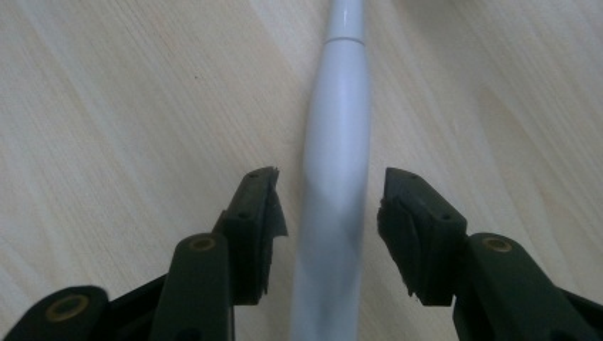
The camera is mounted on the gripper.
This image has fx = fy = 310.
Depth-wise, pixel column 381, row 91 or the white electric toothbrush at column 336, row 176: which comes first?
the white electric toothbrush at column 336, row 176
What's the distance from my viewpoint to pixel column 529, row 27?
13.6 centimeters
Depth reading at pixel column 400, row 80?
13.4 centimeters
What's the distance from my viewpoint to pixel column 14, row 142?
12.9 centimeters
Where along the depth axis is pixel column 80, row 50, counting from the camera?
13.0 centimeters
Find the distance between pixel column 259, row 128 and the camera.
13.2 centimeters
